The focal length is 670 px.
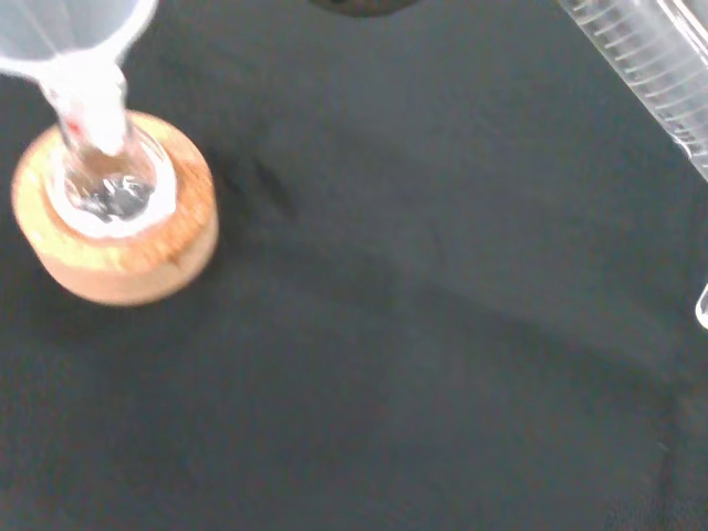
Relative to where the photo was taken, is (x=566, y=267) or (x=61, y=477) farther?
(x=566, y=267)

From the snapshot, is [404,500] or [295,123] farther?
[295,123]

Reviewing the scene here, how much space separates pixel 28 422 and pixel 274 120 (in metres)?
0.199

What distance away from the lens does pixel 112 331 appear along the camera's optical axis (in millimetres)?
325

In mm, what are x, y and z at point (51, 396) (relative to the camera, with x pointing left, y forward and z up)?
(138, 309, -59)

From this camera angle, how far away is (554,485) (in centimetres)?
32.8

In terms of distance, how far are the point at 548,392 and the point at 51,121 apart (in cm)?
29.7

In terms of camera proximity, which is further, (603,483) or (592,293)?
(592,293)

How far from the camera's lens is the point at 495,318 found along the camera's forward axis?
1.174 feet

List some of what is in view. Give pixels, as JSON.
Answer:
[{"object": "graduated cylinder", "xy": [653, 66]}]

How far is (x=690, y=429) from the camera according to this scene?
35.2cm

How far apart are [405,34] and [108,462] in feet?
0.974

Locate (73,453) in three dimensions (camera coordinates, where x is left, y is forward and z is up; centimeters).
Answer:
(12.5, 30.1, -8.2)

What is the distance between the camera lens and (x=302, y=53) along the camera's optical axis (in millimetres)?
404

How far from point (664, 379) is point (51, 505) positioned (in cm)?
30.2

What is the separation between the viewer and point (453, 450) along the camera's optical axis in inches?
12.88

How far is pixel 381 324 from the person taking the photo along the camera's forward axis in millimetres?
346

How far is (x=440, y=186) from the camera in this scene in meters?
0.383
